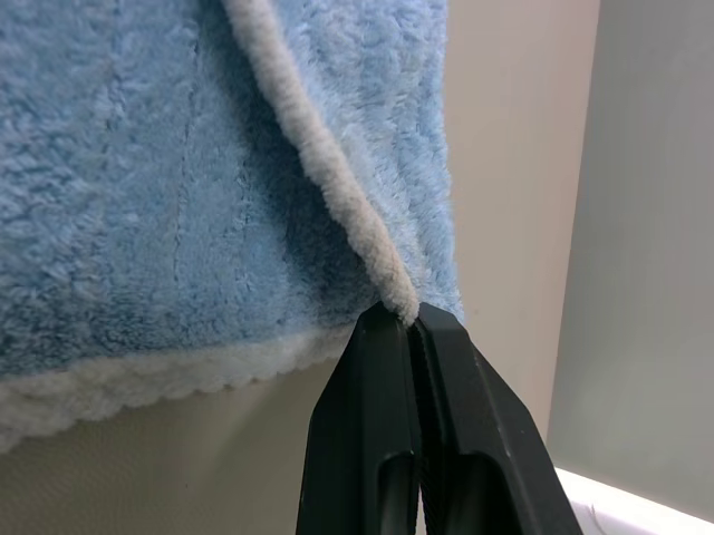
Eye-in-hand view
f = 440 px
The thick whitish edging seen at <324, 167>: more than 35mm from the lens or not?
yes
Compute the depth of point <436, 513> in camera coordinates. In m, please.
0.065
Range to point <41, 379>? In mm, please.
60
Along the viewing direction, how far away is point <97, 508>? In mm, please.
76
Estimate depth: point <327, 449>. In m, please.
0.062
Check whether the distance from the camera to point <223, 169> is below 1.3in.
no
